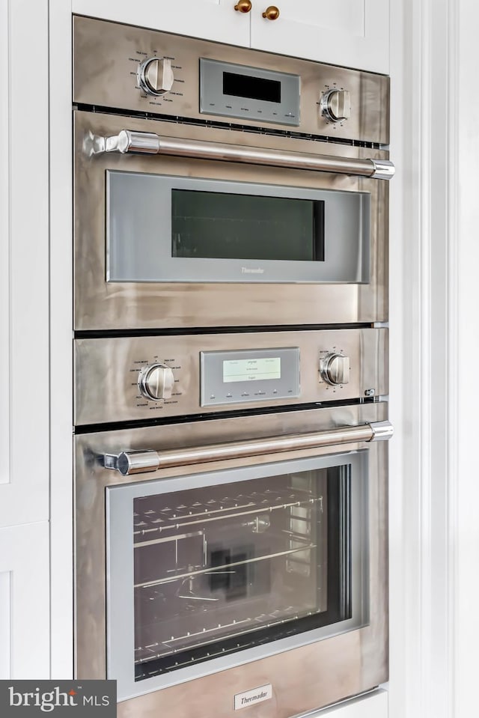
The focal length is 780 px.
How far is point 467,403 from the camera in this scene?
4.79 feet

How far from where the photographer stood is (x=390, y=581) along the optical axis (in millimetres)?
1501

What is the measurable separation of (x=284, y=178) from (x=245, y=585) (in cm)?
71

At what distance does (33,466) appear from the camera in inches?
42.9

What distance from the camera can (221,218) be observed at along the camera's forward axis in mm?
1268

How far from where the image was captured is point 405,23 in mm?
1469

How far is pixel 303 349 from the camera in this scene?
1.36 metres

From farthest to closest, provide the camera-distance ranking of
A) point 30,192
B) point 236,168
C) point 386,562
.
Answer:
point 386,562 → point 236,168 → point 30,192

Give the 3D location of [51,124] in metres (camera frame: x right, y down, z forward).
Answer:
(-0.26, -0.33, 1.09)

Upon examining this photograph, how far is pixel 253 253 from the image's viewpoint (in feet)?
4.29

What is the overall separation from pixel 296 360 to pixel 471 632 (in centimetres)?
63

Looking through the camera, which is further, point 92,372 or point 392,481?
point 392,481

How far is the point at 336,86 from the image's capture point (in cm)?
139

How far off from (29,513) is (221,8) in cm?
83

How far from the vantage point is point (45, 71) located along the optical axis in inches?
42.4

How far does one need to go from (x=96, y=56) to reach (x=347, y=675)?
115 cm

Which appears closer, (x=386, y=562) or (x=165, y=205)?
(x=165, y=205)

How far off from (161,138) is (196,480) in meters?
0.53

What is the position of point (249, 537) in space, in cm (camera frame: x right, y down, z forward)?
(2, 31, 135)

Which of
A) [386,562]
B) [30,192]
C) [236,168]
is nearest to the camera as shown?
[30,192]

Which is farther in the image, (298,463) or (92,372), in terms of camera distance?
(298,463)

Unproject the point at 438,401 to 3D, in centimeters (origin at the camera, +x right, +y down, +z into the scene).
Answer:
(38, 8, 147)

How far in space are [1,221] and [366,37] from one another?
0.78 meters
